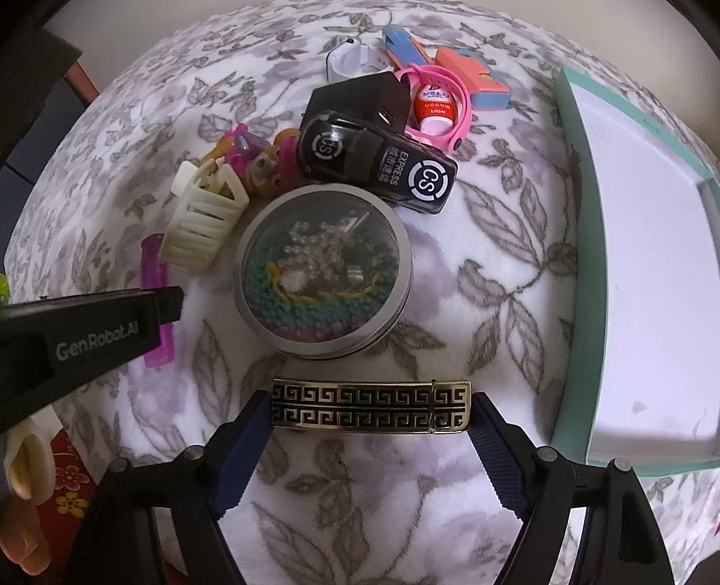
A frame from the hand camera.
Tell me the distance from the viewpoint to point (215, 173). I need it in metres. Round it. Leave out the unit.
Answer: 0.13
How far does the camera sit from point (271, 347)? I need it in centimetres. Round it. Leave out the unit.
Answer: 13
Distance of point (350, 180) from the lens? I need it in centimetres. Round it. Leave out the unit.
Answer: 11
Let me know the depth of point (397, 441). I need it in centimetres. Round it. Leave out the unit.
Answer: 11
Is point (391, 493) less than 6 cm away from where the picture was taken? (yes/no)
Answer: No.
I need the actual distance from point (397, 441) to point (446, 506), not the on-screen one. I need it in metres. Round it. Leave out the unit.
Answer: 0.04
